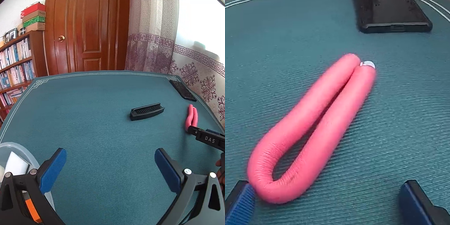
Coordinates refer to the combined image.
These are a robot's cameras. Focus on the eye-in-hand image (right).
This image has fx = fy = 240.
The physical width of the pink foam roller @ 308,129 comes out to 35 millimetres.
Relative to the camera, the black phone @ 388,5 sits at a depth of 246 millimetres.
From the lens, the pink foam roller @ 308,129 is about 145 millimetres away.
